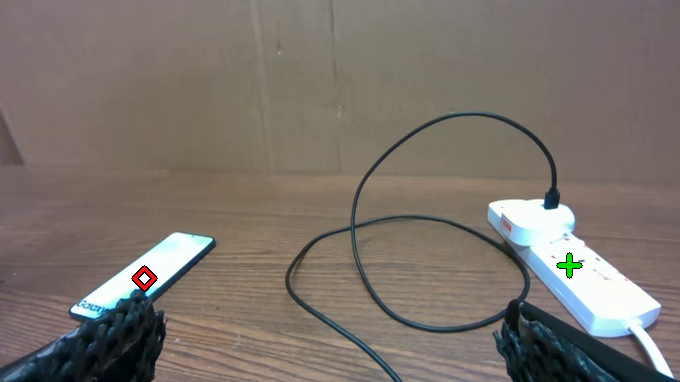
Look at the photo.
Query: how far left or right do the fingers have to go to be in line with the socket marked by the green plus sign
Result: Right 9.0in
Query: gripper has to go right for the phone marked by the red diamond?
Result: No
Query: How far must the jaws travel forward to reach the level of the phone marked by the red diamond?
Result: 9.8in
